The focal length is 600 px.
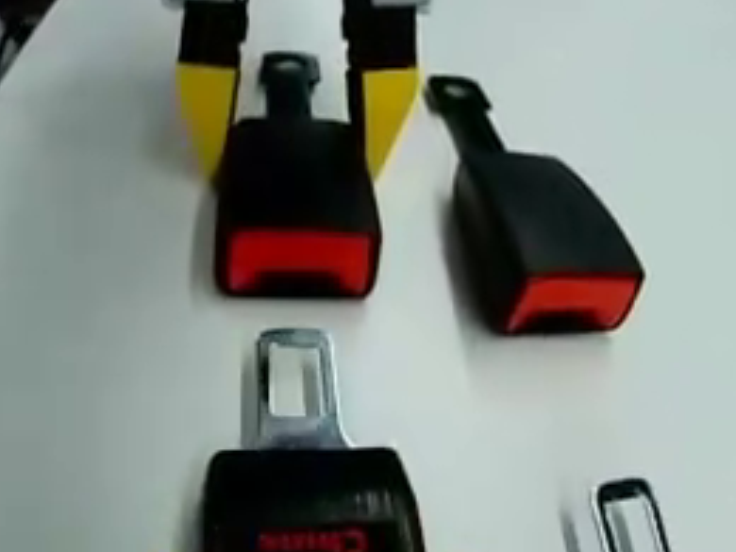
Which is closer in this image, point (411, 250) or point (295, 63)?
point (411, 250)

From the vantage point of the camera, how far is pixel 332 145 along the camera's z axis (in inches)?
8.12

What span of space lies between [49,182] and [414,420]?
169mm

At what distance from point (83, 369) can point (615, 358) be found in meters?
0.178

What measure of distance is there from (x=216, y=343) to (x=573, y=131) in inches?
8.47

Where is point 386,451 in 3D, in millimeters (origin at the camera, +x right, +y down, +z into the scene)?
(5, 40, 135)

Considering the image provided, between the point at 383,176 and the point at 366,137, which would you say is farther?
the point at 383,176

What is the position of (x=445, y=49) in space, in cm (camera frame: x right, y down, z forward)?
(4.8, -13.2, 33.4)

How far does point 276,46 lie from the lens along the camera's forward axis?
309mm

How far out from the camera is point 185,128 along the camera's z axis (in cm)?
24.9

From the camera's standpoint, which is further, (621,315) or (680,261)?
(680,261)

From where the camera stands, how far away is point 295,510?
11.8cm

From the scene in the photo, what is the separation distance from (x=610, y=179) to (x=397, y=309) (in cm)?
14.2

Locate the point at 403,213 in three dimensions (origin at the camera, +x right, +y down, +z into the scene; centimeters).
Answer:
(1.4, -2.4, 23.2)

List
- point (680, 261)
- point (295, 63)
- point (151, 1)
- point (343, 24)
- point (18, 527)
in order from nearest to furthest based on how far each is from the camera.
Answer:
1. point (18, 527)
2. point (343, 24)
3. point (680, 261)
4. point (295, 63)
5. point (151, 1)

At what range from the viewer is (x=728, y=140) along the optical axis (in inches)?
13.04

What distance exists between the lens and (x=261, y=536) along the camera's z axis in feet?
0.369

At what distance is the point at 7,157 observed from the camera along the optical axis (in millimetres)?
223

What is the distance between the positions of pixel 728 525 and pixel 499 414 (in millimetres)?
92

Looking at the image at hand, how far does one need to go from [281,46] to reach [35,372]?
22.2 centimetres

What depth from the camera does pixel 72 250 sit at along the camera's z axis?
195 mm

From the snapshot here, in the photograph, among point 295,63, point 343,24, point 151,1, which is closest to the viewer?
point 343,24

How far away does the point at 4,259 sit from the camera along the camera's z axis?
18.7 cm
